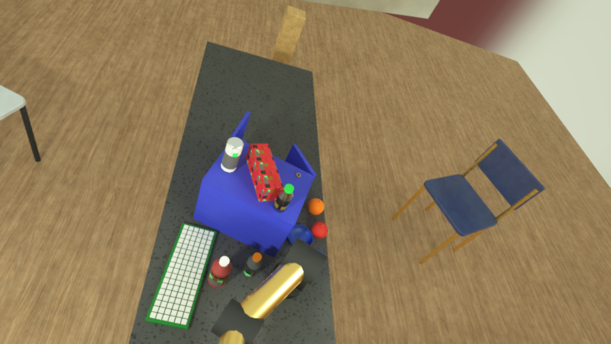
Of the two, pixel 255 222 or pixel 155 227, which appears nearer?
pixel 255 222

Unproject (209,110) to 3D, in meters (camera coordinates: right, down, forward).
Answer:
(-0.471, -0.303, 1.765)

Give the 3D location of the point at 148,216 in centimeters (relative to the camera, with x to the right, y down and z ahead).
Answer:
(-92.2, 26.2, 210.6)

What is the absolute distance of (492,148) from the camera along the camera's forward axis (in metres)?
2.42

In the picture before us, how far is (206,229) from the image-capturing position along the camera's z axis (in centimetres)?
134.4

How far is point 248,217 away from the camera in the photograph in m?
1.26

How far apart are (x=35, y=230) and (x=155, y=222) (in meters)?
0.57

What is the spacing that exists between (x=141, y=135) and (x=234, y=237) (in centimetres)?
146.2

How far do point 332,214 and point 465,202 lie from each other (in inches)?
36.30

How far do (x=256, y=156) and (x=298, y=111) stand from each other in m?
0.82

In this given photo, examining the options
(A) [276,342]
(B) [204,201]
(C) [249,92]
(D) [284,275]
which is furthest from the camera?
(C) [249,92]

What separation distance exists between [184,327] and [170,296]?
0.11m

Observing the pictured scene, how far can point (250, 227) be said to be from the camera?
1.30 meters

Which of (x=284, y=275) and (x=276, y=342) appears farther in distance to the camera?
(x=276, y=342)

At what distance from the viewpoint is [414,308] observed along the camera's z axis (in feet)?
7.70

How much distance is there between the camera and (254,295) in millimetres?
1034

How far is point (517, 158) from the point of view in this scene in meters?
2.31

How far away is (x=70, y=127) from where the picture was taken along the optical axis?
7.546 ft

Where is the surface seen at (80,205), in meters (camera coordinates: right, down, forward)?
(-1.260, 0.189, 2.007)

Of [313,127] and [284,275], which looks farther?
[313,127]

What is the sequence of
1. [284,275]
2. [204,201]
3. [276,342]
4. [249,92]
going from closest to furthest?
1. [284,275]
2. [276,342]
3. [204,201]
4. [249,92]

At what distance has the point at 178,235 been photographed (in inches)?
50.84

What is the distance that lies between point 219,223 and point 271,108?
2.656ft
